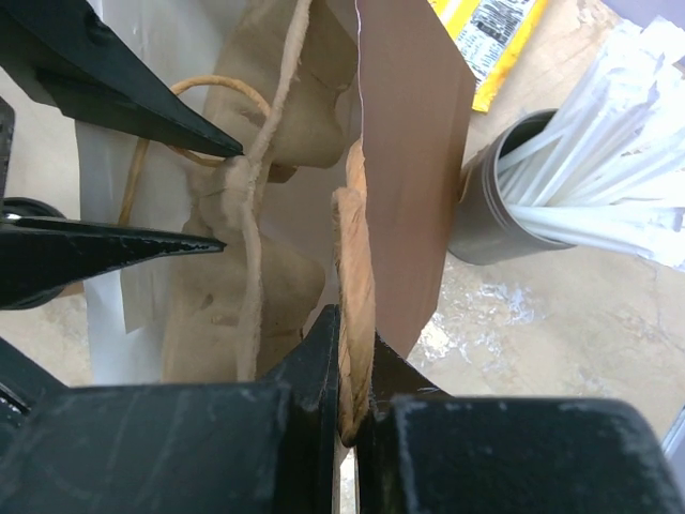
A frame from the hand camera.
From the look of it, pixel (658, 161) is 25.3 centimetres from the camera.
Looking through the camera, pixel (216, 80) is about 18.6 centimetres away.
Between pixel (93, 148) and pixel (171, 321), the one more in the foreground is pixel (93, 148).
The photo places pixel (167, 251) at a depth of 15.0 centimetres.
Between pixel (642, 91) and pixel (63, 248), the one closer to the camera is pixel (63, 248).
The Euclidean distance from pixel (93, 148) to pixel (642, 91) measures 28.4 centimetres.
